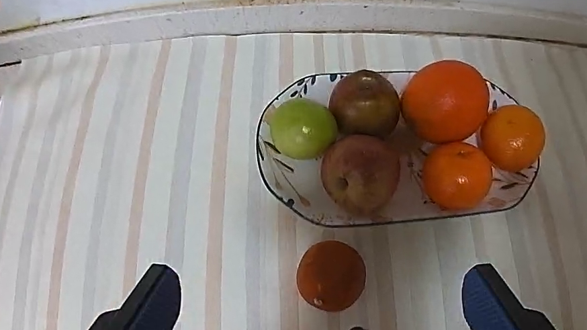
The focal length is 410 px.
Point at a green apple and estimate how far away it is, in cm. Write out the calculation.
Location: (303, 127)
Endpoints: (274, 144), (330, 112)
Apparent span = sqrt((330 - 274)^2 + (144 - 112)^2) = 64 px
Physical span ≈ 5.5 cm
Distance from the camera = focal length * physical span / apparent span = 410 * 5.5 / 64 = 35.2 cm
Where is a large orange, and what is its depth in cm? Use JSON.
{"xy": [444, 100], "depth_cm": 34.2}
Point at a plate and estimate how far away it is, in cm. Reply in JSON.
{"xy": [288, 179], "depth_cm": 36.5}
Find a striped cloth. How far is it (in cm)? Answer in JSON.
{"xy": [120, 160], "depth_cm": 38.1}
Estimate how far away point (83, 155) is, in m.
0.38
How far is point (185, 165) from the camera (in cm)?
38.3
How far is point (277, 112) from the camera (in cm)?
35.4
